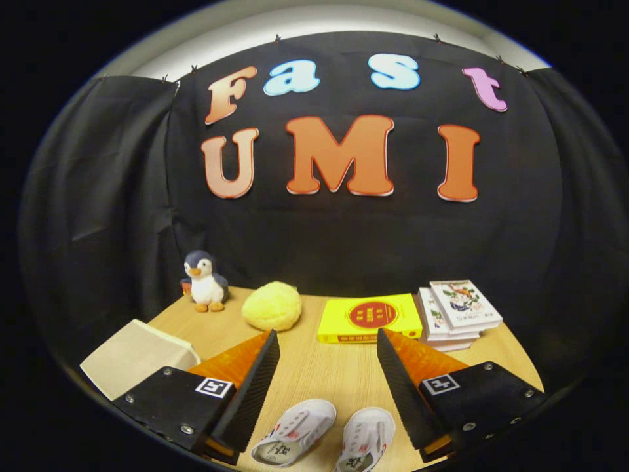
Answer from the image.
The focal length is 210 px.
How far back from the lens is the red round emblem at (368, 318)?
471 millimeters

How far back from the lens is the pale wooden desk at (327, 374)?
356 millimeters

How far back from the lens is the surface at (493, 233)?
550 millimeters

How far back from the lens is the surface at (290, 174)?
693 millimeters

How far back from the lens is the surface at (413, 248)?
645 millimeters

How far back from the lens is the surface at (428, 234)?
620 millimeters

